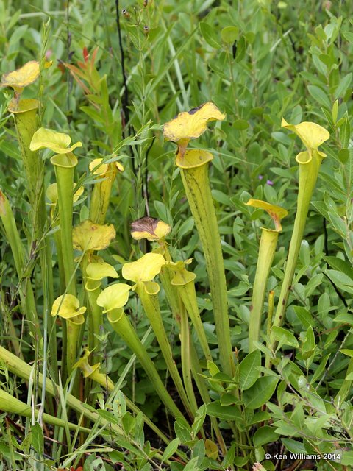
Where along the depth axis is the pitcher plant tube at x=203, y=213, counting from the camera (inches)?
66 inches
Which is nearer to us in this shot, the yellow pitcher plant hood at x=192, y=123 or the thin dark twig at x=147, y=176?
the yellow pitcher plant hood
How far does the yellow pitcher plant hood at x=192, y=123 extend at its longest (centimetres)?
10 centimetres
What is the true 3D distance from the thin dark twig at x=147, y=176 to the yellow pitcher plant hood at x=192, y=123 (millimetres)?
622 millimetres
